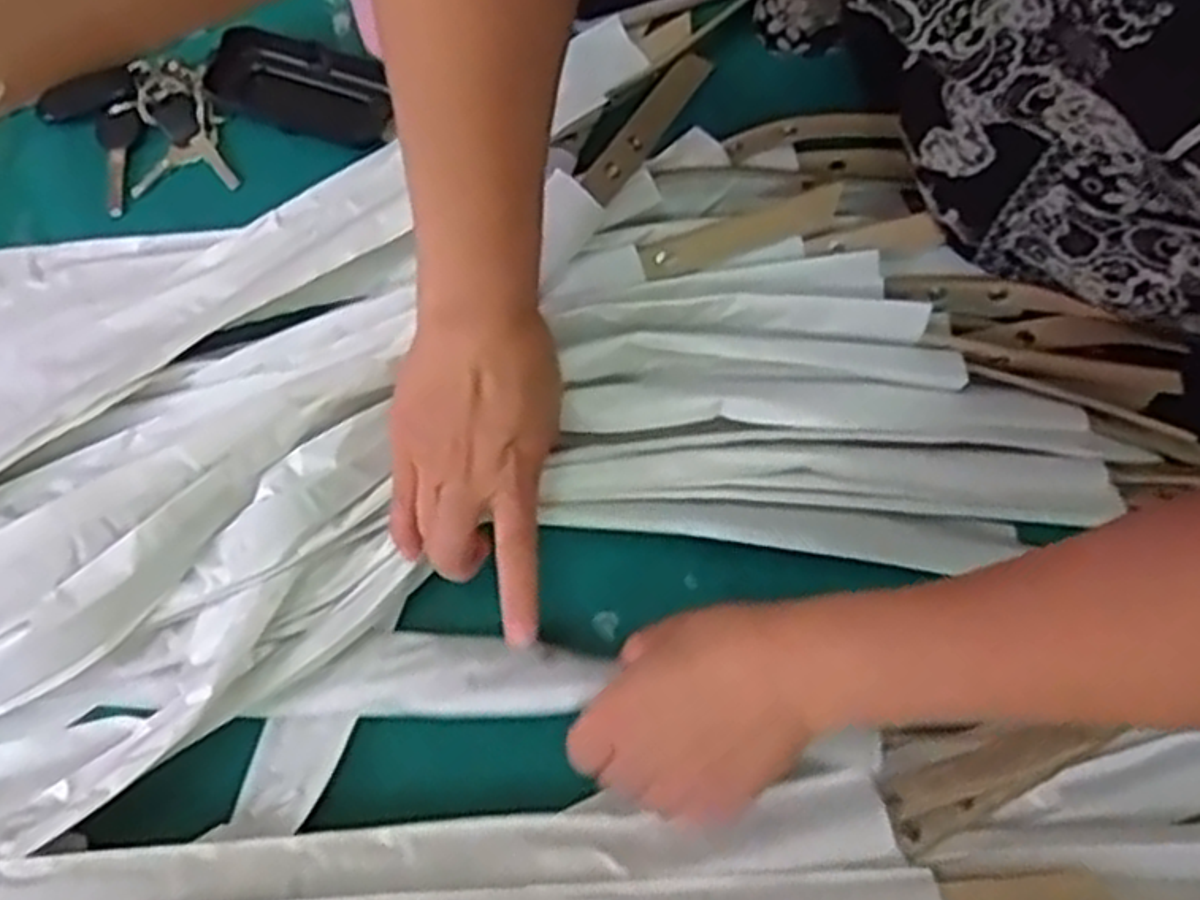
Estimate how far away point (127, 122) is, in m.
0.63
